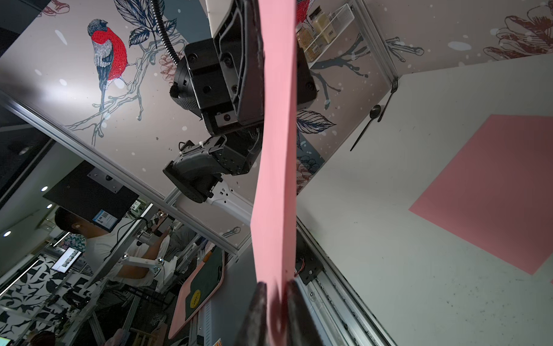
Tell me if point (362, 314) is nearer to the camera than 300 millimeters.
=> no
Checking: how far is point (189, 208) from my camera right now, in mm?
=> 804 millimeters
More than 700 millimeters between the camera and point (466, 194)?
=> no
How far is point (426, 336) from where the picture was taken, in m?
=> 0.346 meters
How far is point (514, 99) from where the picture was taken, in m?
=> 0.487 meters
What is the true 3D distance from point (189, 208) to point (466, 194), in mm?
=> 837 millimeters
